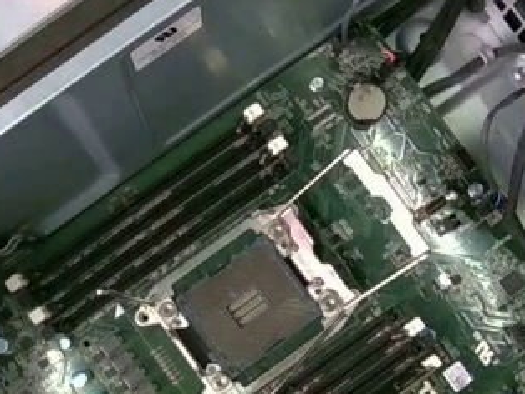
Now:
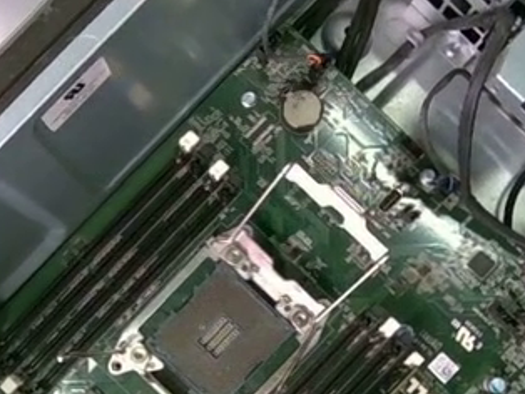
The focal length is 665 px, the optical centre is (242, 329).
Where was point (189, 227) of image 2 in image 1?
[238, 197]
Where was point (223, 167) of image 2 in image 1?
[282, 143]
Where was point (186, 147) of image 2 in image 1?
[249, 118]
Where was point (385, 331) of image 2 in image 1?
[409, 329]
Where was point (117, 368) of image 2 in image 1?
[144, 319]
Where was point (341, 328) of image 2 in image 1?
[367, 320]
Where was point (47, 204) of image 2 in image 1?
[111, 146]
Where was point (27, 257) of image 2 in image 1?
[78, 195]
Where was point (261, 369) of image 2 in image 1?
[282, 346]
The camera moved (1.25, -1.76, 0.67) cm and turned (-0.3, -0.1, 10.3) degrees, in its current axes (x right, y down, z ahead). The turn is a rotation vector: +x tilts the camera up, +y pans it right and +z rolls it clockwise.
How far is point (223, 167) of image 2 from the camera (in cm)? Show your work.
Same point in image 1: (282, 143)
Lens distortion: small
With the camera's turn undone = (282, 143) rotated by (0.3, 0.1, -10.3) degrees = (249, 135)
Disparity in y = 135 − 167 = -32 px
Pixels from centre = 135 − 329 = -194 px
Depth = (focal length × move down − pixels from centre × move ahead) ÷ disparity = (665 × (-1.76) − (-194) × 0.67) ÷ (-32) = (-1170.4 − (-129.98)) ÷ (-32) = -1040.42 ÷ (-32) = 32.5 cm
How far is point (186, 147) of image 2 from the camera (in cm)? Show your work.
Same point in image 1: (249, 118)
Lens distortion: small
With the camera's turn undone = (249, 118) rotated by (0.3, 0.1, -10.3) degrees = (212, 116)
Disparity in y = 116 − 147 = -31 px
Pixels from centre = 116 − 329 = -213 px
Depth = (focal length × move down − pixels from centre × move ahead) ÷ disparity = (665 × (-1.76) − (-213) × 0.67) ÷ (-31) = (-1170.4 − (-142.71)) ÷ (-31) = -1027.69 ÷ (-31) = 33.2 cm
